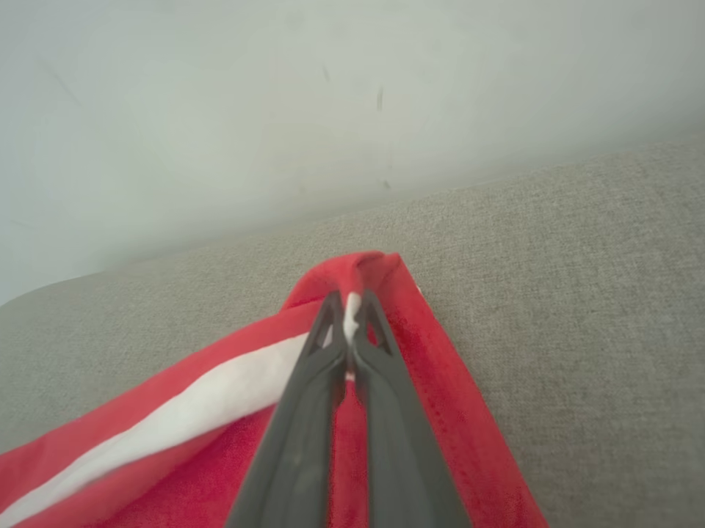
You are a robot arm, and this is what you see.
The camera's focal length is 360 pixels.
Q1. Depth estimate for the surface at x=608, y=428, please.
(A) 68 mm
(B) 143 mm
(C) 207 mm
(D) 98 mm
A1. D

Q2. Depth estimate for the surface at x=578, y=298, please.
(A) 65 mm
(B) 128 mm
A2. B

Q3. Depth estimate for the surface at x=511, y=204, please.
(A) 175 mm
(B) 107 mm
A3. A

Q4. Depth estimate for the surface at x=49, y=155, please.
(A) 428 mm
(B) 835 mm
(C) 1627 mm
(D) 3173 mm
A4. A

